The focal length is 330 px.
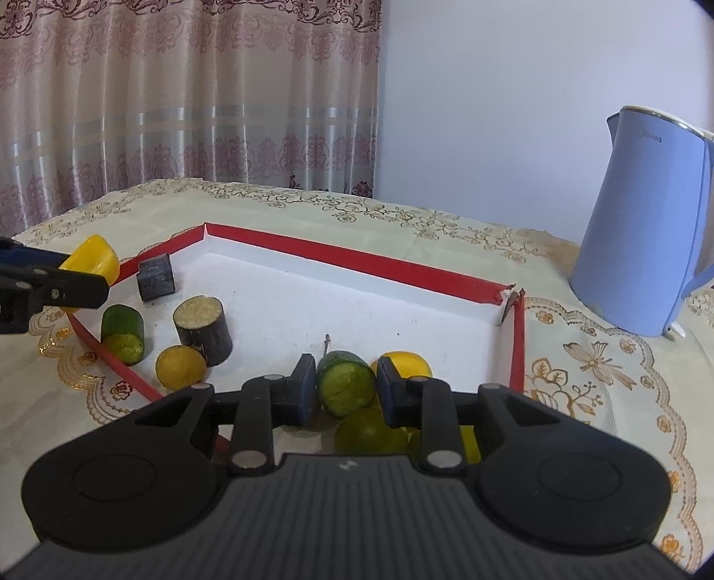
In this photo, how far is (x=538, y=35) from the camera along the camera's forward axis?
2.135 feet

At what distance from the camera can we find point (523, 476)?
46 millimetres

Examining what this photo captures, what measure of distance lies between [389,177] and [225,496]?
1312 mm

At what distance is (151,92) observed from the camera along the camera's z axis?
0.715 meters

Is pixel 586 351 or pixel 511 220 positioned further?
pixel 511 220

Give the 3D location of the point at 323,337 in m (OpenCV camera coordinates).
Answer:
(-0.016, 0.039, 0.237)

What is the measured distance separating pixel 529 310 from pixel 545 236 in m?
0.267

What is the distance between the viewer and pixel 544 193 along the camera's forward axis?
0.854m

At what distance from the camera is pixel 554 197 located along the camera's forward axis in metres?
0.836

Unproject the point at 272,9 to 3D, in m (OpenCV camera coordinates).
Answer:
(-0.228, -0.844, 0.748)

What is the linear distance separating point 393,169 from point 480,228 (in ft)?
2.712

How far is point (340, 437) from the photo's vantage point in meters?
0.133

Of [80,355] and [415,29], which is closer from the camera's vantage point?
[80,355]

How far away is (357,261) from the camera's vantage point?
11.25 inches

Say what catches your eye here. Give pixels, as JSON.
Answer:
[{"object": "yellow fruit", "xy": [404, 362]}, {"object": "thin stem", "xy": [326, 344]}]

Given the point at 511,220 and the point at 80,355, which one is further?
the point at 511,220

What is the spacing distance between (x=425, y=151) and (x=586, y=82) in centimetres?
63.0

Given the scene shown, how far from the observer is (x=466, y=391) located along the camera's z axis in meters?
0.193
